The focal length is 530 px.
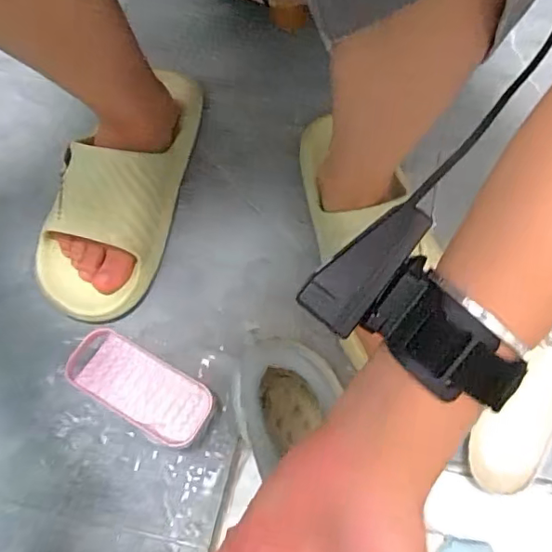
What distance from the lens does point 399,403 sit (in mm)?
222

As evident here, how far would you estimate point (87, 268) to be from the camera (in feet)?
1.590

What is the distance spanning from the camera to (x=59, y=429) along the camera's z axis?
18.02 inches

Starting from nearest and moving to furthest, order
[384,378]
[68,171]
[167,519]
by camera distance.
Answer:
[384,378] < [167,519] < [68,171]

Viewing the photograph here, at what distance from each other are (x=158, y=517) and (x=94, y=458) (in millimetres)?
70

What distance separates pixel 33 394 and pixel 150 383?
0.118m

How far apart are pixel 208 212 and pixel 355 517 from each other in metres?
0.357

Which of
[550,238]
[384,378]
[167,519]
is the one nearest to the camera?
[550,238]

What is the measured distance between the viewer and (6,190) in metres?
0.556

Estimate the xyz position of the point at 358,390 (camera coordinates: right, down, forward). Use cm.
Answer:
(3.8, 5.1, 23.9)

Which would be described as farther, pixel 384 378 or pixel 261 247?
pixel 261 247

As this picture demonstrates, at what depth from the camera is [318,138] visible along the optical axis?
514 mm

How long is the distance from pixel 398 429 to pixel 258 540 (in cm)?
8.5

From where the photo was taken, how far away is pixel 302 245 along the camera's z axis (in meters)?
0.508

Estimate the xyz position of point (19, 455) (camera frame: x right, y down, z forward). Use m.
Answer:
(-0.202, 0.142, 0.455)

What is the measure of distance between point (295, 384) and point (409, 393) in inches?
8.35

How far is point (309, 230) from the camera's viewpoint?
0.513 meters

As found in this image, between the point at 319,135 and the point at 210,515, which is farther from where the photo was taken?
the point at 319,135

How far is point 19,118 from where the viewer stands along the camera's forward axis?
0.584 metres

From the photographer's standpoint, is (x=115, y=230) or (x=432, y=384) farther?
(x=115, y=230)

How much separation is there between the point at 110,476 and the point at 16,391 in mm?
117

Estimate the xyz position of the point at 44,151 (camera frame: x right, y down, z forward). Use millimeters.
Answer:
(-241, -133, 572)

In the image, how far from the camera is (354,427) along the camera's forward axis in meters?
0.230
